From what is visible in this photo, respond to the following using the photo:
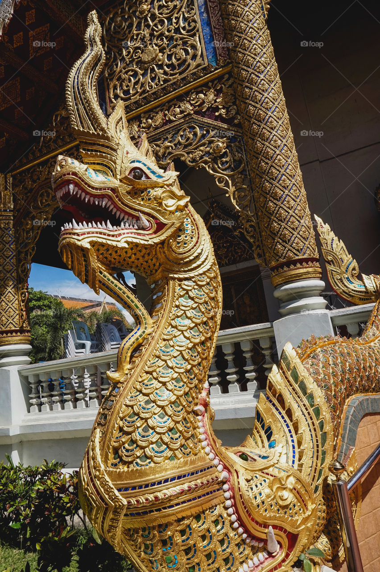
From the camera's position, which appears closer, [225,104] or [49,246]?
[225,104]

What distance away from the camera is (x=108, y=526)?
3.48 ft

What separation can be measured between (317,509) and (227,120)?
3.31 metres

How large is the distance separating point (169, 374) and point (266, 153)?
265cm

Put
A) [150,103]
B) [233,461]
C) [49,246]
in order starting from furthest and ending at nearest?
[49,246] → [150,103] → [233,461]

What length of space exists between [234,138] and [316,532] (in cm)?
318

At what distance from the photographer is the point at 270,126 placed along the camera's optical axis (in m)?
3.34

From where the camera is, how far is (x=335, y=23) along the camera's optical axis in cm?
604

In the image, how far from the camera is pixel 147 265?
1316 mm

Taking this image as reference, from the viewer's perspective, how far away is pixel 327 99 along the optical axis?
6.04 meters

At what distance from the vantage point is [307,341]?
71.4 inches

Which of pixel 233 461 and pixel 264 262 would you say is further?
pixel 264 262

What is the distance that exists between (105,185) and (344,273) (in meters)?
1.75

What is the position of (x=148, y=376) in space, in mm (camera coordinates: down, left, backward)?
(271, 123, -1157)

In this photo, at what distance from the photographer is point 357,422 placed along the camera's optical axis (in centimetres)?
168

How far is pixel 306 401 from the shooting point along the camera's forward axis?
1431 mm

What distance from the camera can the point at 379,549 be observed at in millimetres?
1715

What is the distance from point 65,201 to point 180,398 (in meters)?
0.71

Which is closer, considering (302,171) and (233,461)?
(233,461)

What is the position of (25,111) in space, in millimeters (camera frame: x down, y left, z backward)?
(-2287, 2163, -5109)

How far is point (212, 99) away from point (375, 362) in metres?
2.91

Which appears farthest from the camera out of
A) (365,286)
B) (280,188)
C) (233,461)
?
(280,188)

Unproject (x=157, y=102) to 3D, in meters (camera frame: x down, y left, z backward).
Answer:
(-1.89, 0.33, -4.00)
